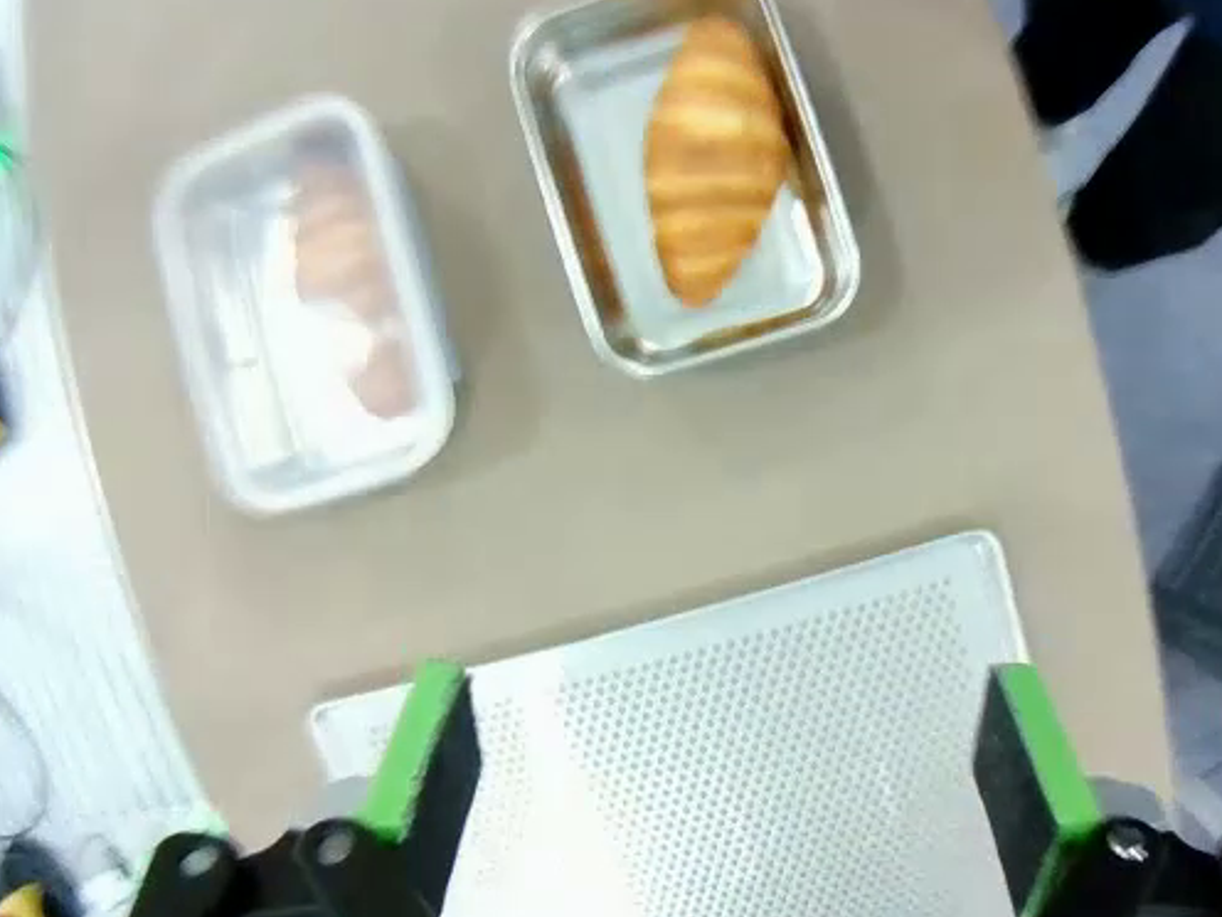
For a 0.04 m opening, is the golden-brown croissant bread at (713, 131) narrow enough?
No
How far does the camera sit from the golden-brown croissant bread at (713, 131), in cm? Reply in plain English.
The golden-brown croissant bread at (713, 131) is at a depth of 40.0 cm.
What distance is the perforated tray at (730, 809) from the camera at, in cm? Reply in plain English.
Seen from the camera, the perforated tray at (730, 809) lies at a depth of 48.3 cm.
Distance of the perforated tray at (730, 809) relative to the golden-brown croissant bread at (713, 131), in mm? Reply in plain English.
The real-world distance between the golden-brown croissant bread at (713, 131) and the perforated tray at (730, 809) is approximately 365 mm.
